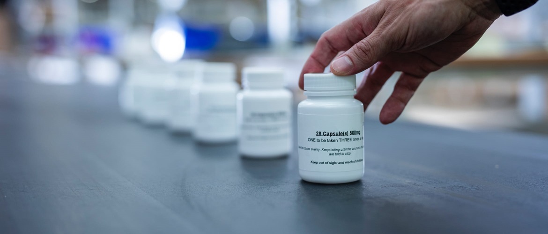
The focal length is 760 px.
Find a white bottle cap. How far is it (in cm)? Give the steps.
Location: (329, 82)
Opposite edges: (305, 82), (355, 83)
Size in the image = sqrt((355 - 305)^2 + (83 - 82)^2) = 50 px
Real size: about 3.7 cm
Distance from the camera = focal length * real size / size in the image = 760 * 3.7 / 50 = 56.2 cm
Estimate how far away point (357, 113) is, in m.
0.558
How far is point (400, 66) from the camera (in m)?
0.648
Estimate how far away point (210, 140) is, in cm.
75.7
